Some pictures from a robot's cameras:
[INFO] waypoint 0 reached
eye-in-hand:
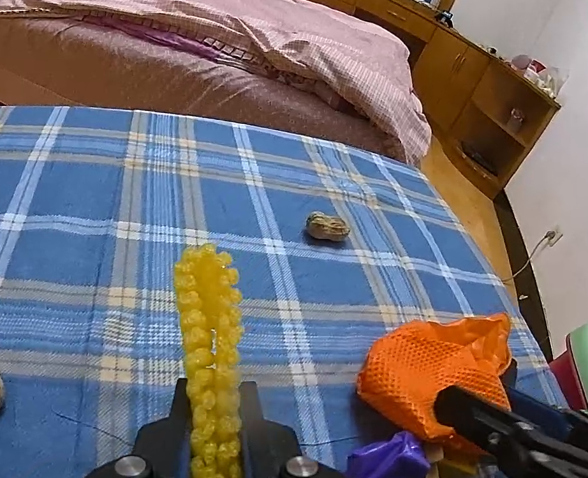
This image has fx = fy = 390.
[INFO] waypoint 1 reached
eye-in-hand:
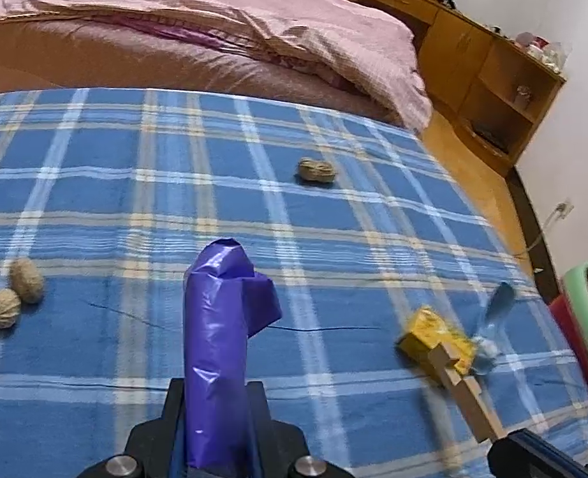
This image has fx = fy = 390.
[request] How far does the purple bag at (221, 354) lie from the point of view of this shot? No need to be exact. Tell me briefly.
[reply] I'd estimate 0.10 meters.
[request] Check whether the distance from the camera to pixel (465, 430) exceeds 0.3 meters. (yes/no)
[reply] No.
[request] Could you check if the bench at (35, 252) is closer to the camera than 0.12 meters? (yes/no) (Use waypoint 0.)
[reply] No.
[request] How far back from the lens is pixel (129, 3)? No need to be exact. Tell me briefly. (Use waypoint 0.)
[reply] The camera is 0.81 meters from pixel (129, 3).
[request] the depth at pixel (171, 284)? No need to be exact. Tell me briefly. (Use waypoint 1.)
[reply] 0.19 meters.
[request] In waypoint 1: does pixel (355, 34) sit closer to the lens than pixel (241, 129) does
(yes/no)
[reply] No.
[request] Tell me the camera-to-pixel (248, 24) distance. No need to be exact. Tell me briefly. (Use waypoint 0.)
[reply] I'd estimate 0.80 meters.
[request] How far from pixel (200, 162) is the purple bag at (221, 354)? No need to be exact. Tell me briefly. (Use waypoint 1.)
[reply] It comes to 0.20 meters.
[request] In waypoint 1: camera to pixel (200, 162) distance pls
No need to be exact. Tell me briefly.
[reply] Looks like 0.27 meters.
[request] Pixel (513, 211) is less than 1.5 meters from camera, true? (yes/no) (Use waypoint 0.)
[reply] No.
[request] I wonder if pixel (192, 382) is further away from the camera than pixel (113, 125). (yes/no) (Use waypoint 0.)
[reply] No.
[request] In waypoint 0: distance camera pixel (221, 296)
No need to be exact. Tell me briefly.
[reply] Roughly 0.10 meters.
